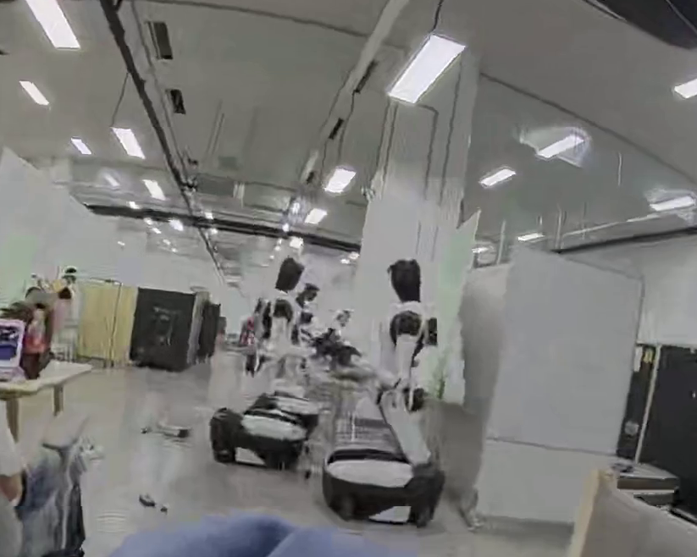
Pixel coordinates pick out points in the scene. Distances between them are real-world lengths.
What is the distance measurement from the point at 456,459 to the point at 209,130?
6.770 meters

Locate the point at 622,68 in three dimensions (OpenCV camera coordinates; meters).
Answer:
(3.312, -2.821, 5.175)

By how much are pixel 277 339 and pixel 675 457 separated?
3.351 meters

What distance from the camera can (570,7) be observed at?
445.9 cm

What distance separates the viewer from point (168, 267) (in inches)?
299.02

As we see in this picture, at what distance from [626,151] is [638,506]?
7.617 meters

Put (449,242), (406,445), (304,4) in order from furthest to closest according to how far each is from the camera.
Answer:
(304,4) > (449,242) > (406,445)

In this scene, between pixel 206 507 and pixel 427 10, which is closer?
pixel 206 507

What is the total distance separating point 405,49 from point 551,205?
321.9 cm

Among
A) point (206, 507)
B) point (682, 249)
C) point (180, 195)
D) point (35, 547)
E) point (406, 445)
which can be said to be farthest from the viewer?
point (180, 195)

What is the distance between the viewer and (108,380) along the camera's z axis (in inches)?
223.99

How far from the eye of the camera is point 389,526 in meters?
2.450

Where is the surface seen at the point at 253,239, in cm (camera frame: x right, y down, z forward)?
(-150.9, -64.8, 770.7)

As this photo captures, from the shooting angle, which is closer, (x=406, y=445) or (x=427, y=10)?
(x=406, y=445)

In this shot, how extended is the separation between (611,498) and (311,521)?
6.579 ft

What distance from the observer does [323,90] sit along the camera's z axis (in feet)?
22.600

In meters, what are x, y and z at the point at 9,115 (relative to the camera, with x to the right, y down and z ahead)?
(-5.006, -2.771, 6.016)

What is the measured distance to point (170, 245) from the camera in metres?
7.623

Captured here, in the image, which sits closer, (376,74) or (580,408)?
(580,408)

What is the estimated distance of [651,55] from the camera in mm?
4718

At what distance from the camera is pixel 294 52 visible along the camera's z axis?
6187 millimetres

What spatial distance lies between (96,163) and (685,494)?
885.3 centimetres

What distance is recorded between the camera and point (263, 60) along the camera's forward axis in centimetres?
640.2
